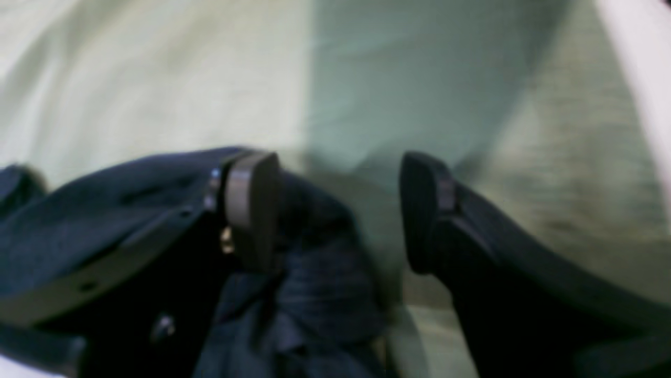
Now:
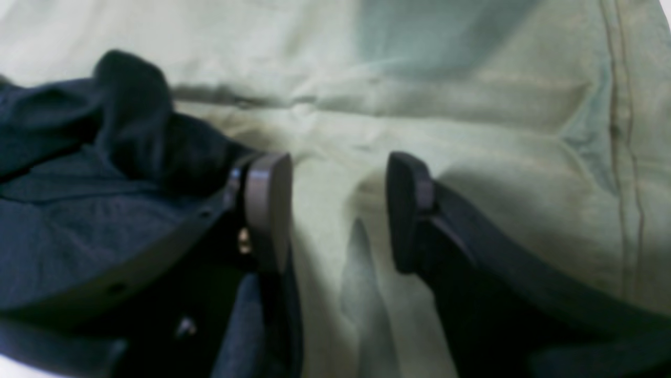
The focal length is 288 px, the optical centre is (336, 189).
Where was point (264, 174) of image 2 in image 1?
moved
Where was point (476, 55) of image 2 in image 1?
hidden
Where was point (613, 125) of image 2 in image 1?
hidden
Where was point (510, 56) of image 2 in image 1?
hidden
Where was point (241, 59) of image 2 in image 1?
hidden
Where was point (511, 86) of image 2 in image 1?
hidden
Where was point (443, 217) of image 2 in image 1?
on the gripper
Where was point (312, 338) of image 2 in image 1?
out of view
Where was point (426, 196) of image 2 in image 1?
on the gripper
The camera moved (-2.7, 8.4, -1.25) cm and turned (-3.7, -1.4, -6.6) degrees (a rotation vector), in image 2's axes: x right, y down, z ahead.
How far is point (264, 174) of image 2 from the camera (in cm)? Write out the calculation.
In image 1: it moved, so can't triangulate
Estimated depth ≈ 8.6 cm
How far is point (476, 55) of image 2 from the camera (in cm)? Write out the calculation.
In image 1: hidden, so can't triangulate
Estimated depth ≈ 15.6 cm
